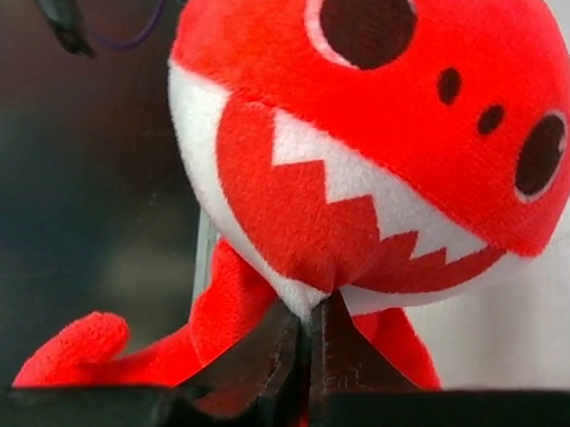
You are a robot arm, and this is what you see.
sensor-to-spot at pixel (x=261, y=394) distance: 2.9 inches
depth to the spot at pixel (x=123, y=232): 19.6 inches
the spot at pixel (x=353, y=97) → the spot at pixel (x=430, y=160) length: 0.9 inches
measured depth of the spot at pixel (x=250, y=224): 4.7 inches
